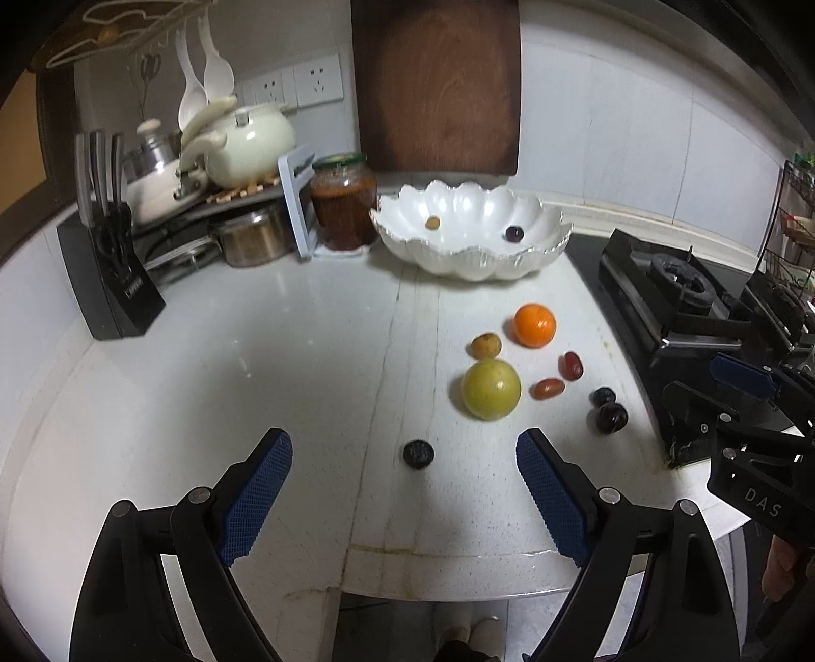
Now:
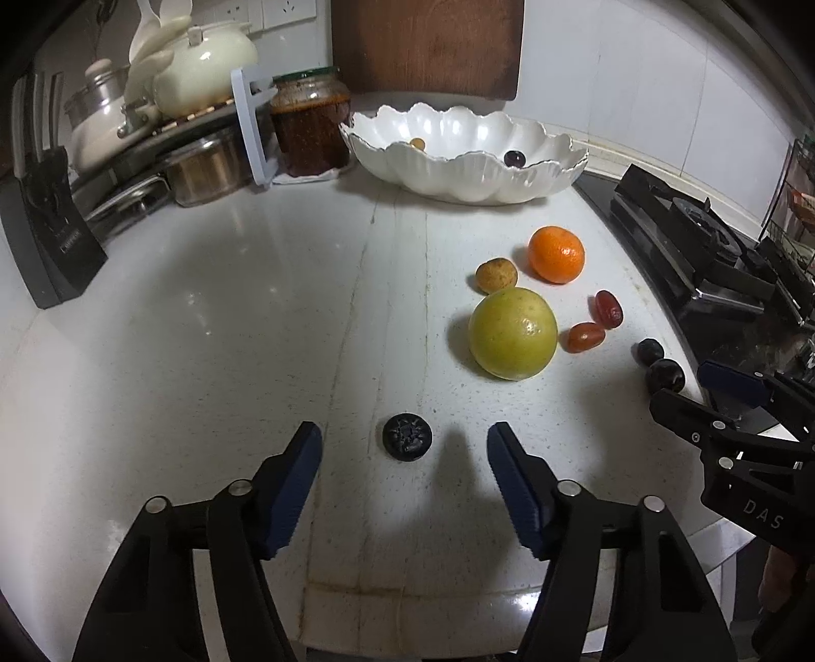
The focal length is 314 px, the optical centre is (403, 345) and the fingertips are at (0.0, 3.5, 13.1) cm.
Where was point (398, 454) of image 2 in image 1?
[412, 464]
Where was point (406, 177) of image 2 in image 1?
[422, 263]
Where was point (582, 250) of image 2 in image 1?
[554, 321]
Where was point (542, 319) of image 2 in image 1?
[507, 380]
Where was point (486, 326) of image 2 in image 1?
[470, 385]
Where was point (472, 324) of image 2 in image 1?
[463, 382]
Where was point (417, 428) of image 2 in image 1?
[424, 448]
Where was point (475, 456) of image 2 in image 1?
[462, 468]
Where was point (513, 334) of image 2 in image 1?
[486, 391]
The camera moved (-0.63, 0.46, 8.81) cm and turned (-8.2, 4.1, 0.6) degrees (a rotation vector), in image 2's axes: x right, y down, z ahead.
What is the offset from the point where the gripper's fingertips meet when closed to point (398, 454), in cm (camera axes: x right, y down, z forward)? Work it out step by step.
Match in image 1: (412, 464)
Lens distortion: too large to triangulate
Depth by eye ≈ 13.5 cm
Right of the camera ≈ -0.3 cm
Down from the camera ≈ 4.9 cm
From the fingertips = (right, down, depth) − fingertips = (-0.3, 4.9, 13.5) − (0.0, 3.5, 13.1) = (-0.3, 1.4, 0.4) cm
Between the fingers? maybe
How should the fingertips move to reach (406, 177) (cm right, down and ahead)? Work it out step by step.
Match in image 1: (422, 263)
Lens distortion: too large to triangulate
Depth by eye ≈ 24.9 cm
Right of the camera ≈ 0.3 cm
Down from the camera ≈ -14.9 cm
From the fingertips = (right, down, depth) − fingertips = (0.3, -14.9, 24.9) − (0.0, 3.5, 13.1) = (0.3, -18.4, 11.8) cm
Between the fingers? no
